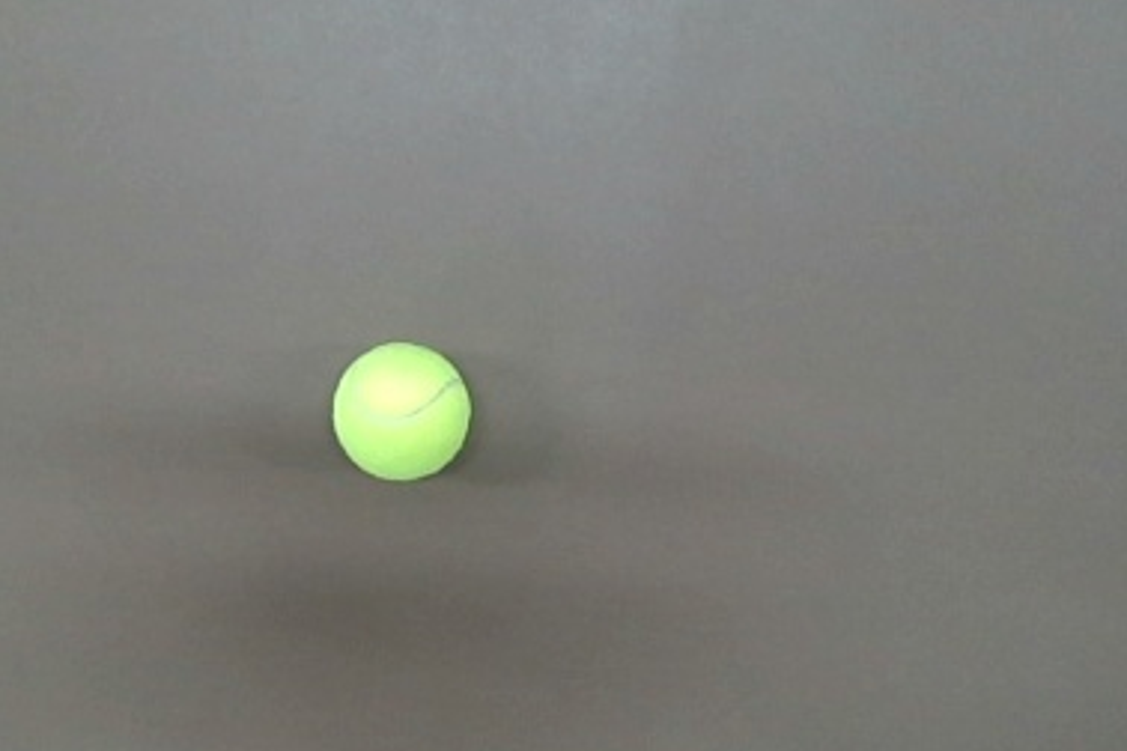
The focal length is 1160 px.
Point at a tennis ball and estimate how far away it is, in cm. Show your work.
Position in the image: (401, 406)
Edges: (332, 412), (469, 412)
Apparent size = 469 - 332 = 137 px
Actual size ≈ 6.4 cm
Distance from the camera = focal length * actual size / apparent size = 1160 * 6.4 / 137 = 54.2 cm
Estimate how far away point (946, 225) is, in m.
0.556
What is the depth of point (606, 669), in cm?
60.7
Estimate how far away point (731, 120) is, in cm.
55.2
